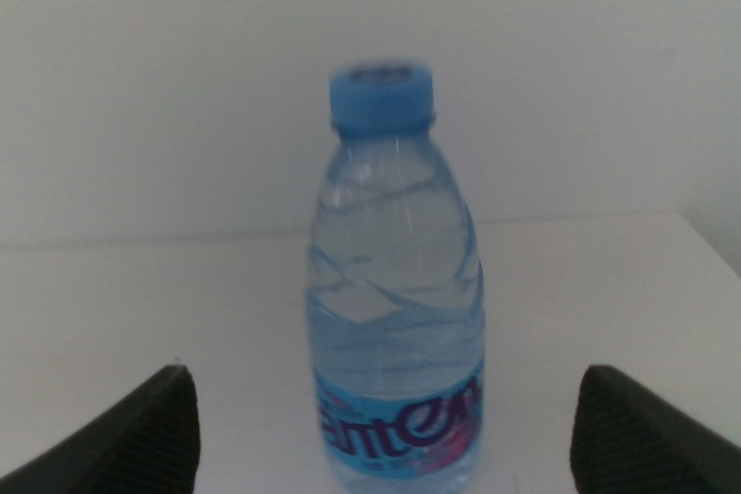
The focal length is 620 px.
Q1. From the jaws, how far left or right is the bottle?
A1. right by 0.6 cm

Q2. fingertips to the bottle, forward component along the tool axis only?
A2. roughly 7.9 cm

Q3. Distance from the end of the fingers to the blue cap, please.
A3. roughly 9.4 cm

